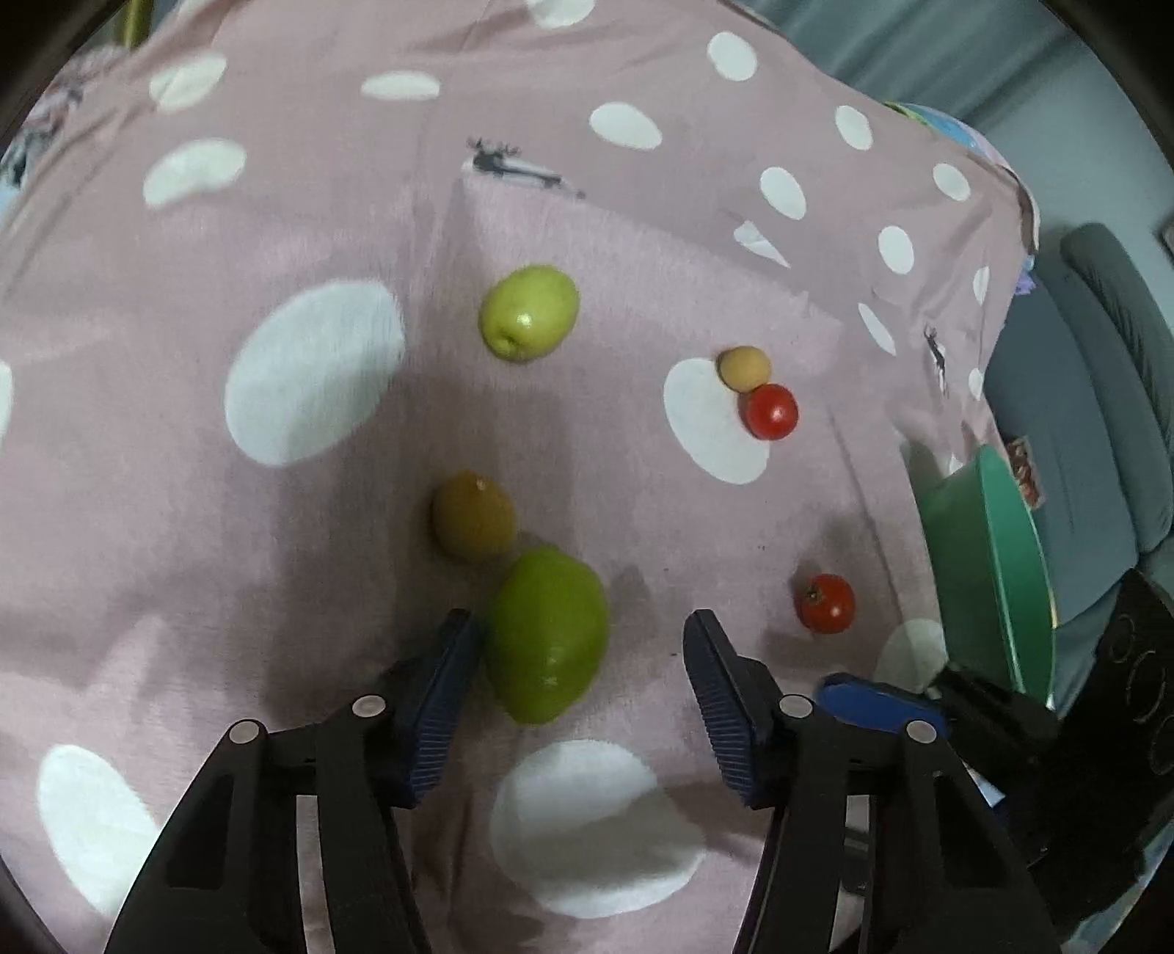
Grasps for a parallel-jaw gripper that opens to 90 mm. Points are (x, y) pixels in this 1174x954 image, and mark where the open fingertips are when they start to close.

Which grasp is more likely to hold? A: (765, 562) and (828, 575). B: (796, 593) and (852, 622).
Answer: B

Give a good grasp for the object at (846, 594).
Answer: [[815, 555], [836, 655]]

